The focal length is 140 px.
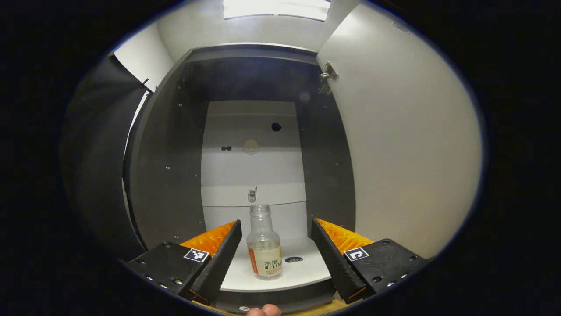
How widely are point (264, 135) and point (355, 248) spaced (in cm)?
43.3

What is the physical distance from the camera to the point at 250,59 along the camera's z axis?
25.2 cm

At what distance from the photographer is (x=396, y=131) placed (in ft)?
0.404

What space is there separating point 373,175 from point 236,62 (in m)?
0.388

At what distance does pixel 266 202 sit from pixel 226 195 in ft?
0.412

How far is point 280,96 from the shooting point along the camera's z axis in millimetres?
463

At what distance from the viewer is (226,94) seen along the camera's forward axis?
418 mm

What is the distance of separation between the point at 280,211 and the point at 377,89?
16.88 inches

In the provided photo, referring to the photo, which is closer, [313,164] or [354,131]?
[354,131]

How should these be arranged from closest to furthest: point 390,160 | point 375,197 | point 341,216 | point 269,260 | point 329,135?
point 390,160 < point 375,197 < point 269,260 < point 341,216 < point 329,135

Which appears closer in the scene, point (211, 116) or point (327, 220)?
point (327, 220)

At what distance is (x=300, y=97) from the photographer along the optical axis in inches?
17.25

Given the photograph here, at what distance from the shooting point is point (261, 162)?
0.437 meters

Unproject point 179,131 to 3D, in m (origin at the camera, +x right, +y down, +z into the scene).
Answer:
(-0.223, -0.070, 0.251)

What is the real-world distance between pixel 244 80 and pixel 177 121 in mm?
231

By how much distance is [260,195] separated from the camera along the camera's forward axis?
0.412 m

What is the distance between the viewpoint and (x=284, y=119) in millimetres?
487

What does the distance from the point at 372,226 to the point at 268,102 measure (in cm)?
51.9

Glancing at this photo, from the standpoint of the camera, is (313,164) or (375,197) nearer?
(375,197)

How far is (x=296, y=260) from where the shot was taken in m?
0.266

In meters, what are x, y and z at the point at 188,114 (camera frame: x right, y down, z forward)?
(-0.232, -0.128, 0.289)

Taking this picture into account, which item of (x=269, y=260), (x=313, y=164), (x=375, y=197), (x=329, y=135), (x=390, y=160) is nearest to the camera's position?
(x=390, y=160)

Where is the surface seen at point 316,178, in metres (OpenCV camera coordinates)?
(0.101, 0.059, 0.363)
